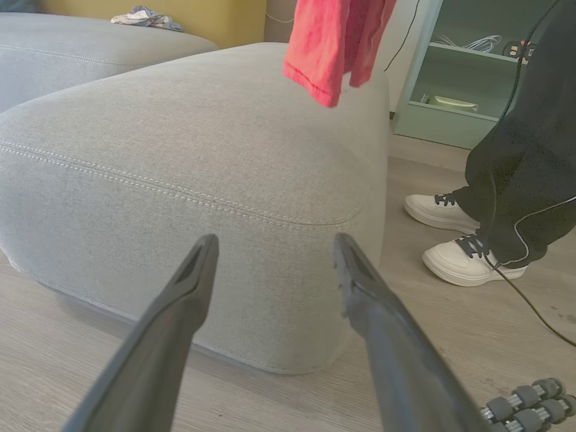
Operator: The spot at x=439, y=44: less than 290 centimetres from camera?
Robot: yes
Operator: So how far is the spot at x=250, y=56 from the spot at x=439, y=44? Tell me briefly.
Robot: Straight line: 100.5 centimetres.
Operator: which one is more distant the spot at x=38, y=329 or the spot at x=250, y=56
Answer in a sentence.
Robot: The spot at x=250, y=56 is farther.
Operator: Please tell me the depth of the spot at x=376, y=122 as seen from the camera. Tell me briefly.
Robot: Depth: 51.7 centimetres.
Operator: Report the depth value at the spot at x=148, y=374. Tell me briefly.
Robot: Roughly 6.2 centimetres.
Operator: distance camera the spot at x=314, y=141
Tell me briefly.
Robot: 36.5 centimetres.
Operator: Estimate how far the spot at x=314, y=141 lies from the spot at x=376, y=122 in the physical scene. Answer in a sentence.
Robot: That's roughly 20.9 centimetres.
